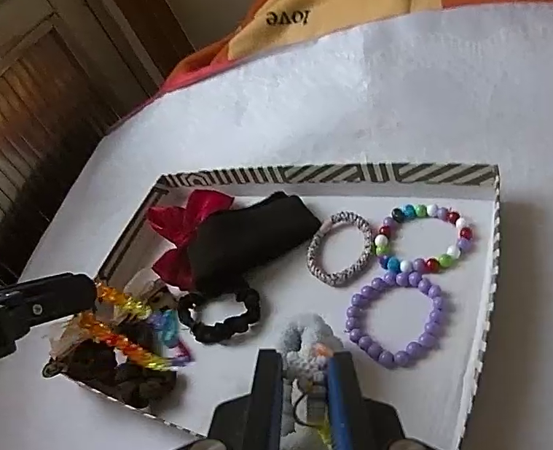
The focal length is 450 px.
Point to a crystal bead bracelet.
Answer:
(125,327)

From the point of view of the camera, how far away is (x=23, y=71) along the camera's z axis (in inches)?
24.12

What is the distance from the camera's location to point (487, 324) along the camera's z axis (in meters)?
0.218

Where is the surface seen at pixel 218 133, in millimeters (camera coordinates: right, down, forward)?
(-64, -100, 483)

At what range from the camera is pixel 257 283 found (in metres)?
0.350

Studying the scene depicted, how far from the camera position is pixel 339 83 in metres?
0.422

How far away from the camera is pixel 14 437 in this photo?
34.5cm

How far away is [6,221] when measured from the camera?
601 millimetres

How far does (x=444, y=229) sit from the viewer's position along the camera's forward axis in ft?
1.023

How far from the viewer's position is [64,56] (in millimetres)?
682

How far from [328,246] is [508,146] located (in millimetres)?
172

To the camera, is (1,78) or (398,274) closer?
(398,274)

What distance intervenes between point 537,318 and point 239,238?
0.725 feet

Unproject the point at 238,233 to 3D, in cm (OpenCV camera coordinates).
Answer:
(-2.9, 0.6, 34.4)

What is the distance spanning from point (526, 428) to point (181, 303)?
26.8 cm

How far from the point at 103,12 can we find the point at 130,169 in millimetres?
408

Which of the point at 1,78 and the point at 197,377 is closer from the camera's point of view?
the point at 197,377

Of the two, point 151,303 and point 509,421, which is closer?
point 509,421
